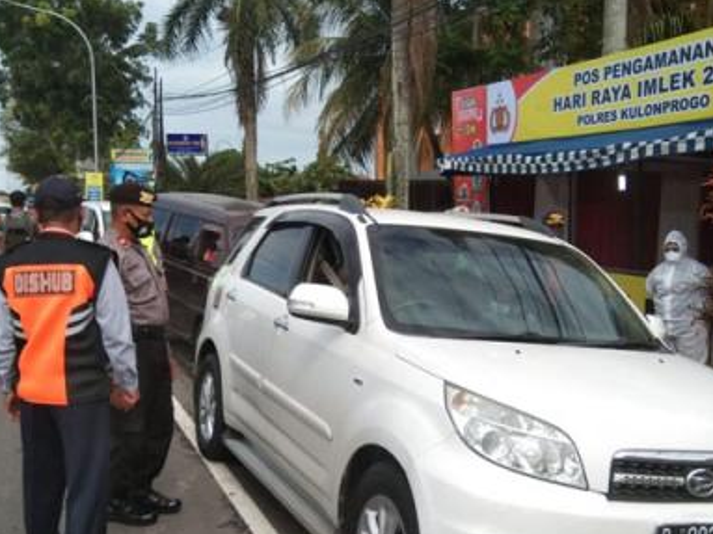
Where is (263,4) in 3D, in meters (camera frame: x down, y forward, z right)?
(-7.36, 26.34, -2.62)

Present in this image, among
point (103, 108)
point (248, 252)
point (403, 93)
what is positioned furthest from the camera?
point (103, 108)

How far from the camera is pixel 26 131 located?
186 ft

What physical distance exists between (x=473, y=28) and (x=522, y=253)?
20488 millimetres

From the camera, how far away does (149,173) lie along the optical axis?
34.8 meters

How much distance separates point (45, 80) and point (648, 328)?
1780 inches

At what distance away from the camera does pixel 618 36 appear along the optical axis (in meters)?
13.6

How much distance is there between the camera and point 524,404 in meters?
3.32

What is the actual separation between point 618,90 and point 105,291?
743 cm

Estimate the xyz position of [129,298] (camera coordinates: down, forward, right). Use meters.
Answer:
(0.17, 5.04, -1.24)

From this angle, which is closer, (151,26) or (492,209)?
(492,209)

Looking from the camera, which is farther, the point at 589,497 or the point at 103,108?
the point at 103,108

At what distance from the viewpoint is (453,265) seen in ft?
15.0

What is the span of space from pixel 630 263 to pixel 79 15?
4021 centimetres

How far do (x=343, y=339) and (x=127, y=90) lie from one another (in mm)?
46133

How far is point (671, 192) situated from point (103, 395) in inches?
290

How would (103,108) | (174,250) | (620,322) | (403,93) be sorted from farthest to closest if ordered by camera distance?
1. (103,108)
2. (403,93)
3. (174,250)
4. (620,322)

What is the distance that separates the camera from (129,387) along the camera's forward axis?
402 centimetres

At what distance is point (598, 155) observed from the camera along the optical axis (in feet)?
29.6

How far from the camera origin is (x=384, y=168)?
102ft

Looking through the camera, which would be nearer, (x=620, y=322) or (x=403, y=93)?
(x=620, y=322)

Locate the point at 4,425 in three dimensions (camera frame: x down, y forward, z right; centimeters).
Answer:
(121, 706, -270)

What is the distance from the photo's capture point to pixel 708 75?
871 cm
